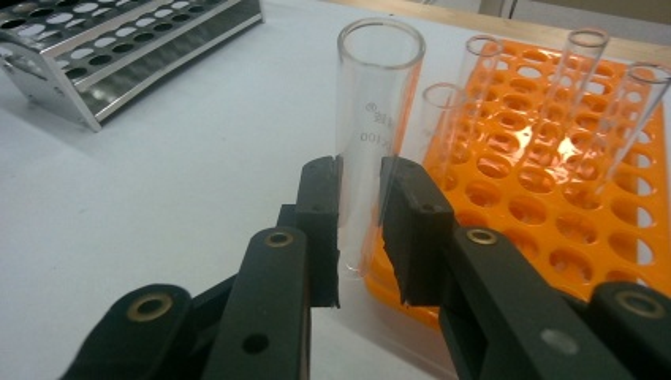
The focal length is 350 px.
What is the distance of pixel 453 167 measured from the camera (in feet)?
0.623

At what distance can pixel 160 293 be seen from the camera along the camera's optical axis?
6.1 centimetres

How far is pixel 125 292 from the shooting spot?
20.1cm

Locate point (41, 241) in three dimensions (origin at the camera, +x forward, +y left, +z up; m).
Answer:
(0.224, 0.193, -0.034)

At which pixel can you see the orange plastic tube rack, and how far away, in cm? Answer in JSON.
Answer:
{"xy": [546, 198], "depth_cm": 17.4}

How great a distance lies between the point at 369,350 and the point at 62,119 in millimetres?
329

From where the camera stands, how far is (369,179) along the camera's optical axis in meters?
0.085

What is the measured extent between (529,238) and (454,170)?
0.166ft

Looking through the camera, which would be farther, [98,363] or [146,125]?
[146,125]

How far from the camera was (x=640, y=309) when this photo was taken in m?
0.058

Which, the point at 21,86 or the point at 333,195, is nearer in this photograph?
the point at 333,195

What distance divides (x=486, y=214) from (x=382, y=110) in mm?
120

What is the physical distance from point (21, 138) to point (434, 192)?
0.362m

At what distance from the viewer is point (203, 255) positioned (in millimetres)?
215

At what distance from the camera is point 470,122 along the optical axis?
0.212 metres

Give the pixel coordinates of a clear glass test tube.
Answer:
[372,119]

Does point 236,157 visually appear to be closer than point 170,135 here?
Yes

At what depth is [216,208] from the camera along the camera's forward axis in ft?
0.784

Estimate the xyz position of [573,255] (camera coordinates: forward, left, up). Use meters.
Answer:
(0.155, -0.108, -0.030)
